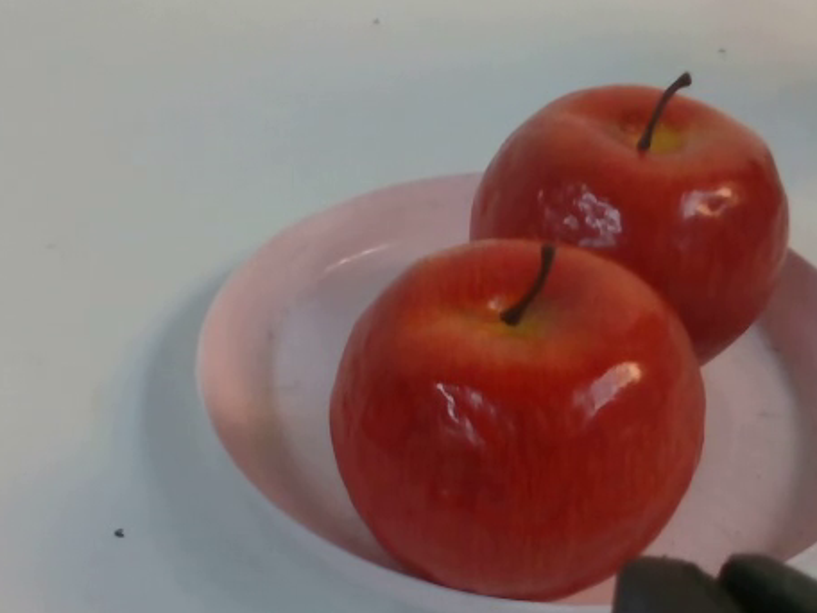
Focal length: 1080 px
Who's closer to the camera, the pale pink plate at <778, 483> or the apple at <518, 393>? The apple.
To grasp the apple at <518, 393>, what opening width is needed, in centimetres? 8.0 centimetres.
